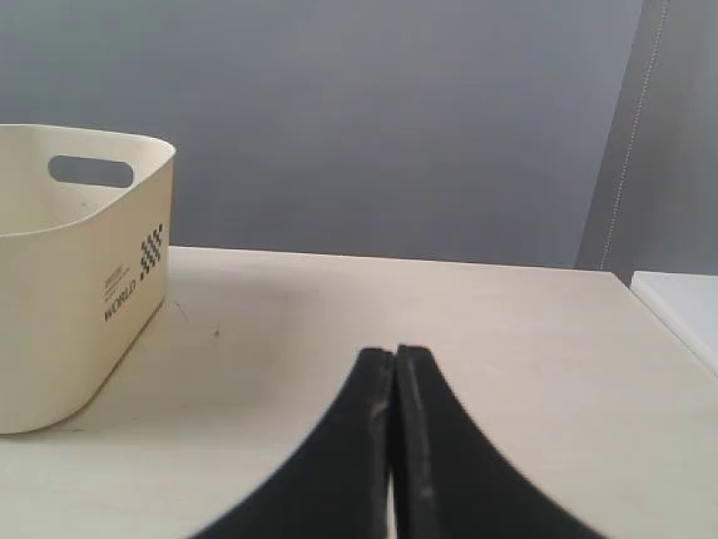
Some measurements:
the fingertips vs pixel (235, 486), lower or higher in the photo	higher
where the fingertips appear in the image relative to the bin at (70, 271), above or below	below
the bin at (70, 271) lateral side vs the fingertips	left
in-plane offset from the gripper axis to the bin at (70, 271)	7.6 inches to the left, 3.3 inches down
